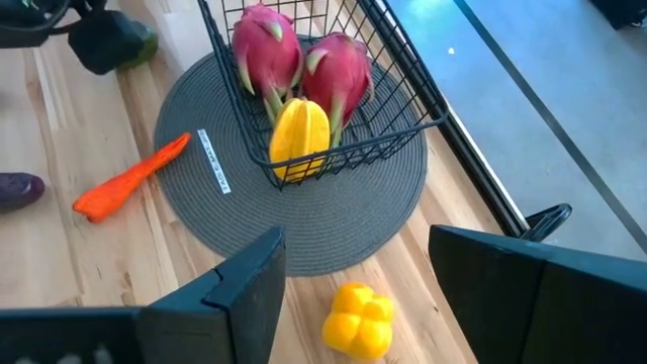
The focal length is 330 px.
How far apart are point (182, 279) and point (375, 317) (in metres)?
0.22

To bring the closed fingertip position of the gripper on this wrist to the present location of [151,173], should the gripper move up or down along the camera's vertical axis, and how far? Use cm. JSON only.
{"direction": "up", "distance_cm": 2.9}

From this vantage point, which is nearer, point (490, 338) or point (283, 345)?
point (490, 338)

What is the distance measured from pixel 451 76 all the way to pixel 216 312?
206.5 cm

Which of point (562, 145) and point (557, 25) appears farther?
point (557, 25)

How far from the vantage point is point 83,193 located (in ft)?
1.17

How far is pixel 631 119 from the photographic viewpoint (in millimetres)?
2019

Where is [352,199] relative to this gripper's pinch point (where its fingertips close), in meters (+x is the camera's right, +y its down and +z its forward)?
(0.020, 0.005, 0.330)

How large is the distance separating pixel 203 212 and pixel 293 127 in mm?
152

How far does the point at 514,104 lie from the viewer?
6.198 ft

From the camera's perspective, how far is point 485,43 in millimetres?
2041

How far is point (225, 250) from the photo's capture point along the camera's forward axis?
387 mm

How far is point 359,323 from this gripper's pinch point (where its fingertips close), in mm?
248

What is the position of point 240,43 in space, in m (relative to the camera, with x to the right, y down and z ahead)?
(-0.115, -0.178, 0.420)

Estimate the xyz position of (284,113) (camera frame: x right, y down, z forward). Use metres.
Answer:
(-0.052, -0.080, 0.381)

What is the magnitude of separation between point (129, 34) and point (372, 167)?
0.33 m

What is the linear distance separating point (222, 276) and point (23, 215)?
43.4cm

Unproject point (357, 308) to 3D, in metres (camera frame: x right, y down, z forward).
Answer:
(0.028, 0.127, 0.327)

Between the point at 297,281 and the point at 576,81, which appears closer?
the point at 297,281

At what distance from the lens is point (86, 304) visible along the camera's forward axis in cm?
34.1

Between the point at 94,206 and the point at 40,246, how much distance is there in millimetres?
72

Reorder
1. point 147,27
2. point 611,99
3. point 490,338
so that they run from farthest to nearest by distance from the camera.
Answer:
point 611,99, point 147,27, point 490,338

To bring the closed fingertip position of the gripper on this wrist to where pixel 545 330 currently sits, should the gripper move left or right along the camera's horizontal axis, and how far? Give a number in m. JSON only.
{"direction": "right", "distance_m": 0.027}

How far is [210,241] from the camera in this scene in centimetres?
38.8

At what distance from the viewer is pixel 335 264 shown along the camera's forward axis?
15.85 inches

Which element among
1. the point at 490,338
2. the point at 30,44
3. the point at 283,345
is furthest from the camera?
the point at 283,345

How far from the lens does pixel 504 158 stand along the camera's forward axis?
1726 mm
